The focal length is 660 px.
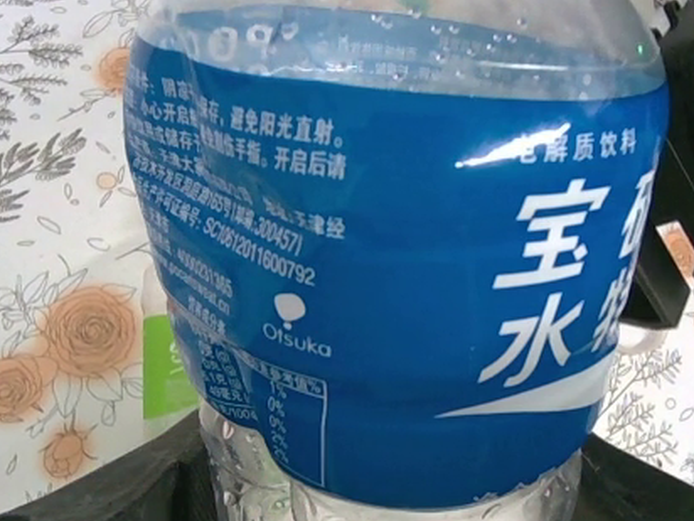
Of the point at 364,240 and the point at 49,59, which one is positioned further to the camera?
the point at 49,59

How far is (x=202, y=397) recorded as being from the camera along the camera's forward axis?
87 millimetres

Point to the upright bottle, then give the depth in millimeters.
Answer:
(395,250), 58 millimeters

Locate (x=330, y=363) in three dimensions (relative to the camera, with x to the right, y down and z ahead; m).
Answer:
(-0.002, 0.010, 0.065)

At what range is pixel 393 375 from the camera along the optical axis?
0.063 metres

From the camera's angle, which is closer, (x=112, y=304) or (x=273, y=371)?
(x=273, y=371)

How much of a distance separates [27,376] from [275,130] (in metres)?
0.289

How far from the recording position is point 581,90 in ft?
0.196

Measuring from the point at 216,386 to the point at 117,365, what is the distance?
0.819 feet

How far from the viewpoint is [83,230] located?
0.330 m

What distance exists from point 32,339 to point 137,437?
66 millimetres

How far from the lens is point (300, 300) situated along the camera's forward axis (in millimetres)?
63

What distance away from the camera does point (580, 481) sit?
0.092 meters

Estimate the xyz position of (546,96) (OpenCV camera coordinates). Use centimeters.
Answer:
(1.7, -1.4, 5.8)

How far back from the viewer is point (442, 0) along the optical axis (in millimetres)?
64

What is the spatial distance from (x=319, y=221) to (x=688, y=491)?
0.210ft

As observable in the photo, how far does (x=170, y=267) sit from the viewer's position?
0.078 meters

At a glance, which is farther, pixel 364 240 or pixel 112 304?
pixel 112 304
